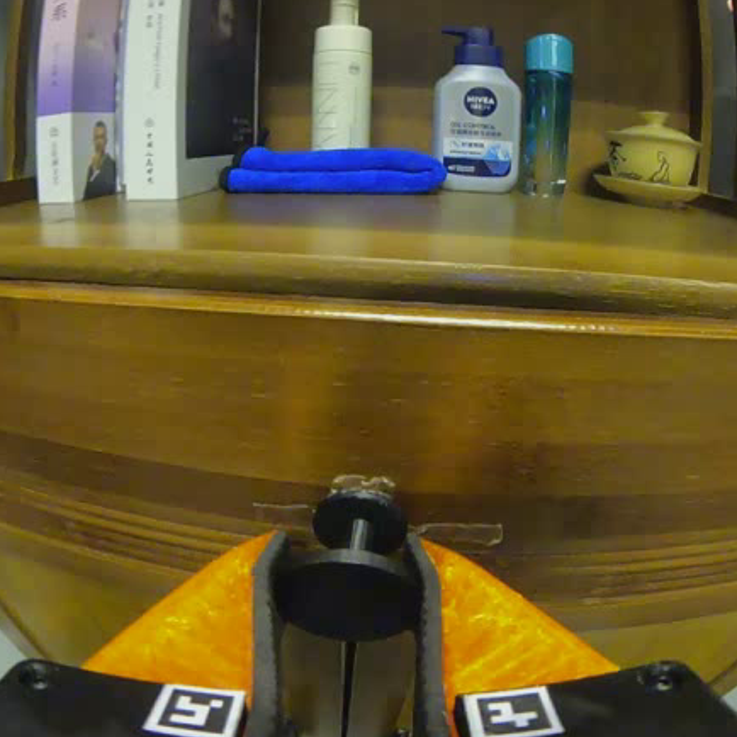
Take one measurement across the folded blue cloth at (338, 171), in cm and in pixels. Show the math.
True size ≈ 13.5 cm
Edges: (225, 171), (445, 171)
Size in pixels = 445 − 225 = 220 px
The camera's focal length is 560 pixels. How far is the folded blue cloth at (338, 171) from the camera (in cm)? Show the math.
Distance = focal length × true size / size in pixels = 560 × 13.5 / 220 = 34.4 cm
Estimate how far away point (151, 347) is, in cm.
15.1
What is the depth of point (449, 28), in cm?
34.2
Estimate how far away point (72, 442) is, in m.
0.170
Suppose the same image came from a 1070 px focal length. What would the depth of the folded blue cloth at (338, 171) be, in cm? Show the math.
Distance = focal length × true size / size in pixels = 1070 × 13.5 / 220 = 65.7 cm
